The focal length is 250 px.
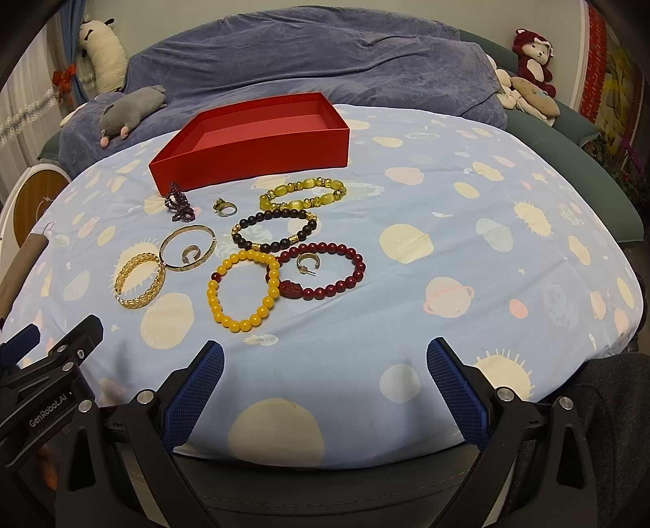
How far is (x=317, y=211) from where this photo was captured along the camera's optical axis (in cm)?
22.9

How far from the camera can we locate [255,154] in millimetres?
248

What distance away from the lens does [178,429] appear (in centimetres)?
6.1

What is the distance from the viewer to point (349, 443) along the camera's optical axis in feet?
0.37

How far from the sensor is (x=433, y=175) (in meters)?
0.27

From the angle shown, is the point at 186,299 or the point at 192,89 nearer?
the point at 186,299

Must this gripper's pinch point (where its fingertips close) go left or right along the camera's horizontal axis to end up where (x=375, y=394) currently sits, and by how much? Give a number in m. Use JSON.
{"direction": "right", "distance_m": 0.027}

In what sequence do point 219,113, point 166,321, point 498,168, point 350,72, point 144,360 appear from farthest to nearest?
point 350,72
point 219,113
point 498,168
point 166,321
point 144,360

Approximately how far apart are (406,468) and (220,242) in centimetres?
21.9

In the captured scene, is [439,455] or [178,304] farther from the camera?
[178,304]

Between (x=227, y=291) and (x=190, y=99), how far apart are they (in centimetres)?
140.0

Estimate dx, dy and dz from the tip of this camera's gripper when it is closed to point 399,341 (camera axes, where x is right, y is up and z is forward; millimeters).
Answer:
(44, -6, 19)

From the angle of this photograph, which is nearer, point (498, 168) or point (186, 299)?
point (186, 299)

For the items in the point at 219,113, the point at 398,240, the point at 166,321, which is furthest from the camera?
the point at 219,113

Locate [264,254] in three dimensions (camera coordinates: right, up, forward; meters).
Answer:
(-0.046, 0.014, 0.182)

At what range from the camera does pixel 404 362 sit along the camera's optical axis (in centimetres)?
13.9

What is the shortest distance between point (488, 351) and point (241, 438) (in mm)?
163

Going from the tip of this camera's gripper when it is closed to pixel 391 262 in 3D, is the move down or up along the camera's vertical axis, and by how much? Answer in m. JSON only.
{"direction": "up", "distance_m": 0.045}

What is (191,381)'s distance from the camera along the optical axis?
78mm

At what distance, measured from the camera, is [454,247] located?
0.20m

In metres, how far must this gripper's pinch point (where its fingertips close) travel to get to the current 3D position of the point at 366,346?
0.03

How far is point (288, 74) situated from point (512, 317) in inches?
53.33

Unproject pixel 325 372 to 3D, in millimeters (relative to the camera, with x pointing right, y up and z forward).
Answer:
(-1, -57, 138)

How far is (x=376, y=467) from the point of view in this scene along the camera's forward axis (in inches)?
4.16

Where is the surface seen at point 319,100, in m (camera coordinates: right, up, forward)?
(-0.013, 0.328, 0.397)

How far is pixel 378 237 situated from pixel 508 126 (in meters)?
1.25

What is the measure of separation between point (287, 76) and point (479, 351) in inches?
53.50
